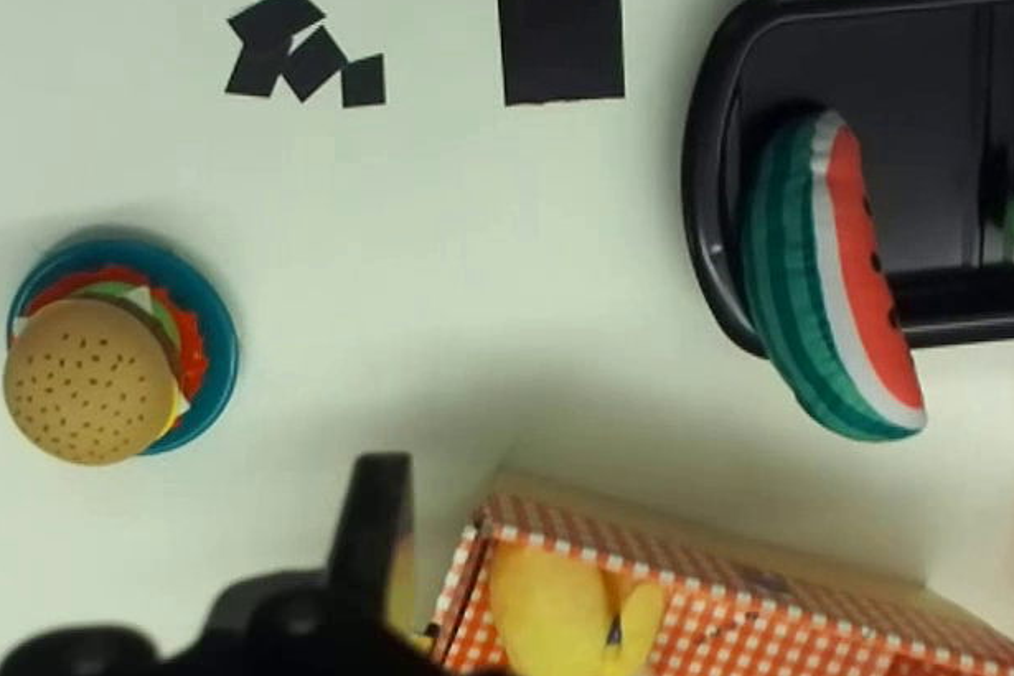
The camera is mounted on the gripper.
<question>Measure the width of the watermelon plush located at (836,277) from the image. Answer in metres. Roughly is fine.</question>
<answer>0.05 m</answer>
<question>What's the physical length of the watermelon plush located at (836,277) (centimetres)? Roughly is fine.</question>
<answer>13 cm</answer>
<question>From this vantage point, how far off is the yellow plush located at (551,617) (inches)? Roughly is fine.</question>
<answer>20 in</answer>
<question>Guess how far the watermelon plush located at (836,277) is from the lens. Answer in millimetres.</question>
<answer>452 mm</answer>
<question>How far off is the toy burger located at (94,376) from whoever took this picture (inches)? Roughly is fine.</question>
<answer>18 in</answer>
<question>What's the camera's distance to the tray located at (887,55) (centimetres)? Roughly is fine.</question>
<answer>49 cm</answer>
